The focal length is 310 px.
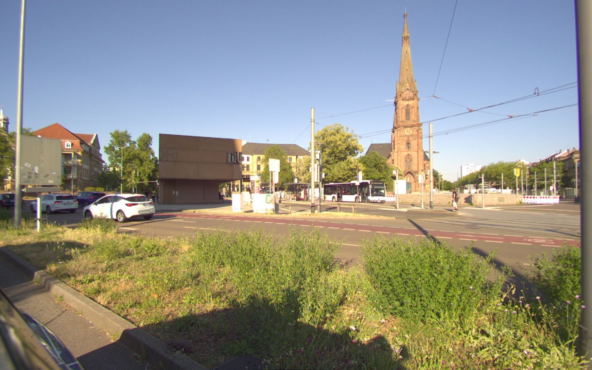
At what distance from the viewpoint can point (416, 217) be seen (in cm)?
1981

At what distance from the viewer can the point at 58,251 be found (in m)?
6.57

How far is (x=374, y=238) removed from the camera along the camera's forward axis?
1013cm

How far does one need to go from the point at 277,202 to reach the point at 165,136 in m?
19.2

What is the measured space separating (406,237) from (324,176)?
14.1m

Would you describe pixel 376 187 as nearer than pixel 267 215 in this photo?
No

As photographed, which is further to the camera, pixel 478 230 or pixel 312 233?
pixel 478 230

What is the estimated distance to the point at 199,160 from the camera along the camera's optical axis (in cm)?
3470

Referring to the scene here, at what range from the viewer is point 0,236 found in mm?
9230

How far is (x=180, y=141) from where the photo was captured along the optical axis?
33964 millimetres

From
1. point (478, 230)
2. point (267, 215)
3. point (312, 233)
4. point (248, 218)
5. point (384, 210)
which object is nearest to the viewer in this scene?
point (312, 233)

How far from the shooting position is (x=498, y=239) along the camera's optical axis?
32.5ft

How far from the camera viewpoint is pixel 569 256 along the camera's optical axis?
725 centimetres

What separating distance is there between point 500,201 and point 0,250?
43.7 metres

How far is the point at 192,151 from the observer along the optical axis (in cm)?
3447

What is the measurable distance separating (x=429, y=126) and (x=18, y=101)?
86.6ft

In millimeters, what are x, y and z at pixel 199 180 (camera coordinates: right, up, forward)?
(-10360, 400, 34598)

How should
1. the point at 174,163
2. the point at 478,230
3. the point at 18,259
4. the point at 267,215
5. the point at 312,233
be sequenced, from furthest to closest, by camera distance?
the point at 174,163 → the point at 267,215 → the point at 478,230 → the point at 312,233 → the point at 18,259

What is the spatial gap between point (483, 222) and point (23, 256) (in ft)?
60.5

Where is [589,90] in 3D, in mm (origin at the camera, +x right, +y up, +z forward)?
(2344, 714, 2418)

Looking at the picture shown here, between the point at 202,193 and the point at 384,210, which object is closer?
the point at 384,210

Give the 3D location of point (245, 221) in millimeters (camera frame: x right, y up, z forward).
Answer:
(-2381, -1878, 16021)

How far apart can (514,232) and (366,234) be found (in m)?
6.04
